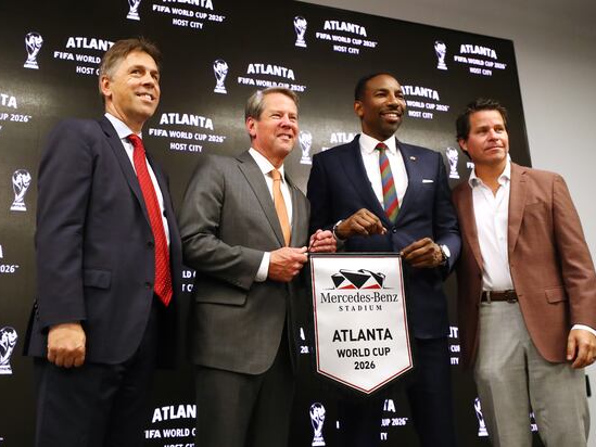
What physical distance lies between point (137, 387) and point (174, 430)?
57.0 inches

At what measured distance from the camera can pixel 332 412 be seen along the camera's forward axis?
3.29m

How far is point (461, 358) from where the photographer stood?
232 centimetres

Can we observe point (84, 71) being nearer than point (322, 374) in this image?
No

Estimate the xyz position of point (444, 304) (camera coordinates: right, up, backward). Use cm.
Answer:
(62, -34, -219)

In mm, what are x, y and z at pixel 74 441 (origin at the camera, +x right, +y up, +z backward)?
(-658, -640, -1527)

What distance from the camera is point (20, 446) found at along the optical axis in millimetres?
2762

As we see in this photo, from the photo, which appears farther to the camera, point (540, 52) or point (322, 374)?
point (540, 52)

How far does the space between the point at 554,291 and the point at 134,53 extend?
1.95 metres

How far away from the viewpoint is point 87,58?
3.29 metres

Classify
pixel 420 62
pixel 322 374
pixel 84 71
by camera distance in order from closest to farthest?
pixel 322 374 < pixel 84 71 < pixel 420 62

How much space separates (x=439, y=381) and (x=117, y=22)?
9.67 ft

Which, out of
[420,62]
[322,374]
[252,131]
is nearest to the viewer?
[322,374]

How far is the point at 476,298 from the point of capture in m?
2.24

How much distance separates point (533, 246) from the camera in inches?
86.9

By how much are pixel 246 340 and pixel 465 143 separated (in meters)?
1.45

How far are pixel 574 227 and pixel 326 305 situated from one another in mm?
1140

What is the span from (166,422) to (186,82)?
2.14 m

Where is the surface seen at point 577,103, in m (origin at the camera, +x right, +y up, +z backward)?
(2.49, 1.07, -4.64)

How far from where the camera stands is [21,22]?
127 inches

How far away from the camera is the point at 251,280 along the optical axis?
188cm

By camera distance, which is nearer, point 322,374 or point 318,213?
point 322,374

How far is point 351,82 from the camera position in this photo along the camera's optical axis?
153 inches
